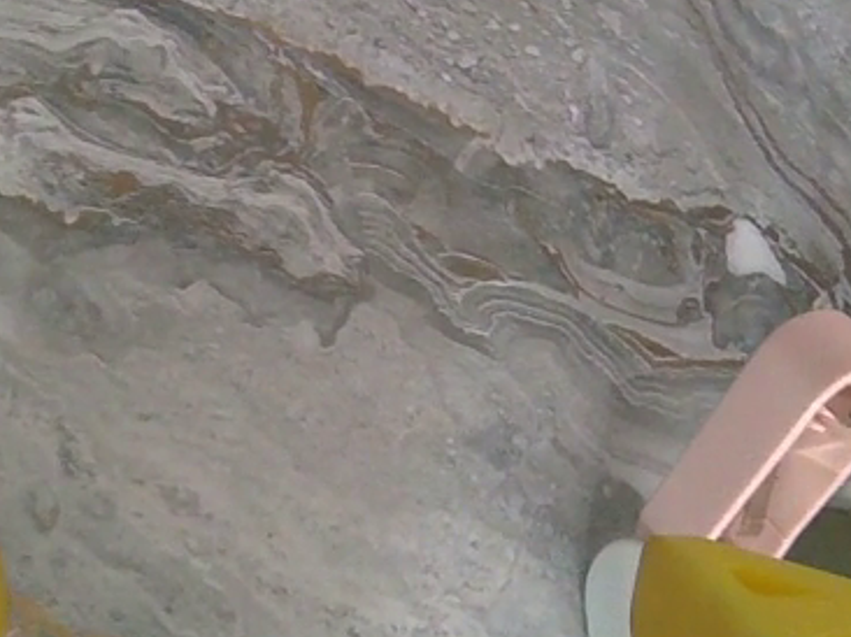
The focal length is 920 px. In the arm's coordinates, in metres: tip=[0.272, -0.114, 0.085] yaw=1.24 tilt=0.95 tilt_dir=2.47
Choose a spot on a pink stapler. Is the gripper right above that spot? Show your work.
Pink stapler: pixel (810, 405)
Spot straight below the gripper: (140, 616)
Offset right in the image ≈ 0.094 m
Offset up in the image ≈ 0.031 m
Image right, in the arm's axes = (cos(yaw), sin(yaw)) = (cos(1.24), sin(1.24)) = (0.325, 0.946)
Image up, in the arm's axes = (-sin(yaw), cos(yaw)) = (-0.946, 0.325)
Move = offset right × image right + offset up × image up = 0.094 × (0.325, 0.946) + 0.031 × (-0.946, 0.325) = (0.001, 0.099) m
Goal = tip + move = (0.272, -0.114) + (0.001, 0.099) = (0.273, -0.015) m
Distance to move = √(0.001² + 0.099²) = 0.099 m
Lined up (within 0.02 m)? 0.099 ≥ 0.02, so no
